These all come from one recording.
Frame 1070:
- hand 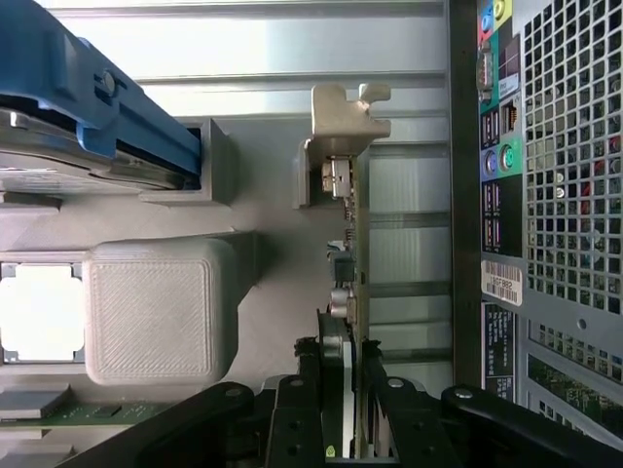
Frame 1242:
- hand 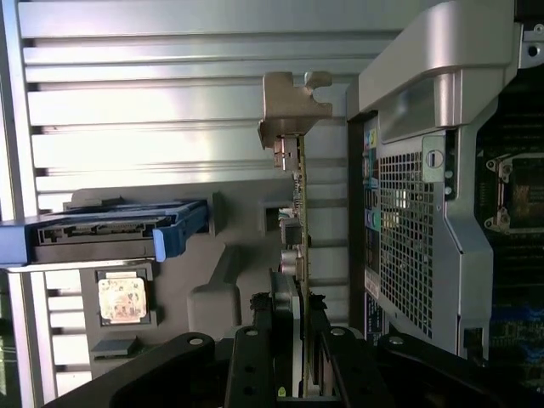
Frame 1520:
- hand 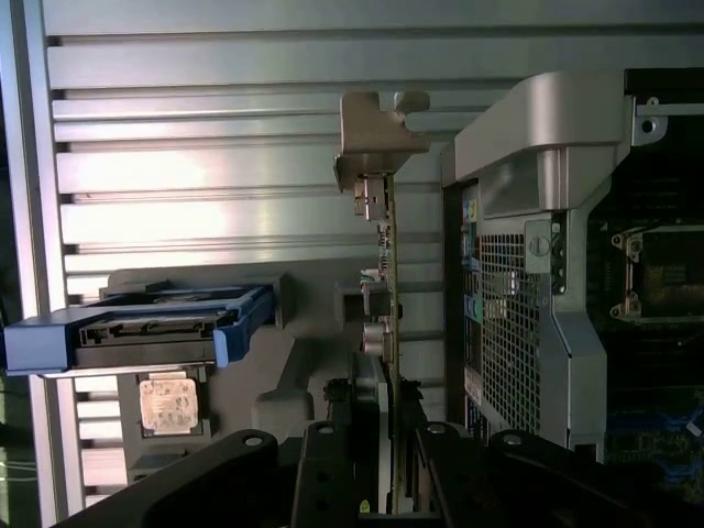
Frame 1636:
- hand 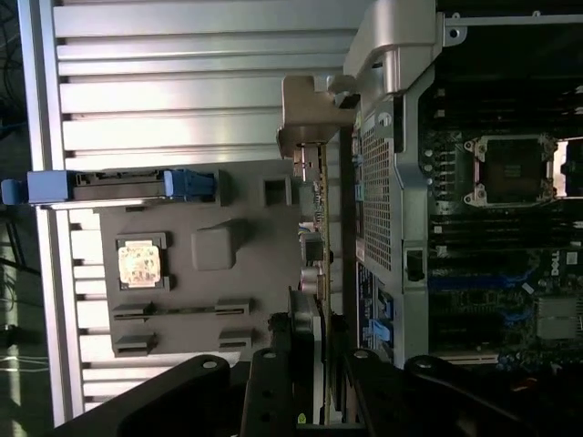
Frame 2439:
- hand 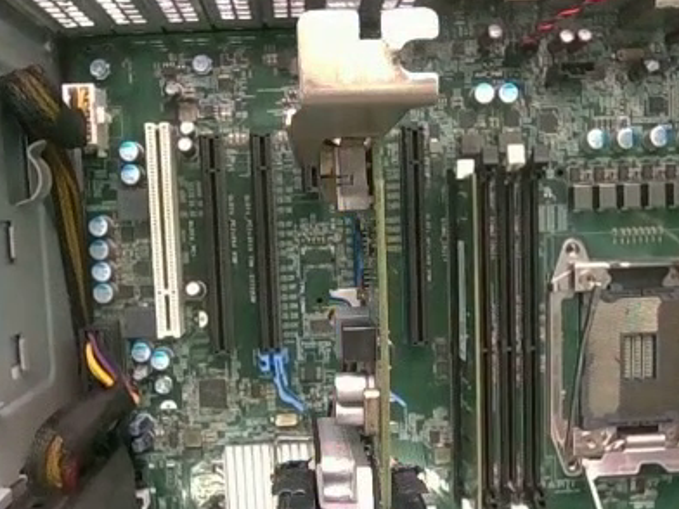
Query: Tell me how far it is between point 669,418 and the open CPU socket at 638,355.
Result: 1.2in
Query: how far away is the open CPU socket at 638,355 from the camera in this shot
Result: 11.6in
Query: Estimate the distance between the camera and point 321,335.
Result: 11.3in
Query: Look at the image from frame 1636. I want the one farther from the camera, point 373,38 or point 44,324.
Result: point 44,324
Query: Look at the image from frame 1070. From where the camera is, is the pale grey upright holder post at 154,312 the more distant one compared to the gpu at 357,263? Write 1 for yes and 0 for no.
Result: 0
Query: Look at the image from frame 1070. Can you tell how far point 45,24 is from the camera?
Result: 2.6in
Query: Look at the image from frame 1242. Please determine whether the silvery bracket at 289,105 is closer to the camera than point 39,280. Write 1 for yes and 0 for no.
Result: 1
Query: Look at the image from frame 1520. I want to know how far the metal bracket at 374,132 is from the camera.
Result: 5.1in
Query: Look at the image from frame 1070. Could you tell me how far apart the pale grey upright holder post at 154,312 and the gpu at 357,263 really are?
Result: 3.4in
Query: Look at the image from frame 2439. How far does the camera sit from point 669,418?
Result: 11.6in
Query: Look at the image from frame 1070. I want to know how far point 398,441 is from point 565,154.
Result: 4.7in
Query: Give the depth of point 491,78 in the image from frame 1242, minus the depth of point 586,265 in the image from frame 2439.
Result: -5.2in
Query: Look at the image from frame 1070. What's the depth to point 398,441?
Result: 3.0in
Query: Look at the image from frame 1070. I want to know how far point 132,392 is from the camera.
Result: 8.3in
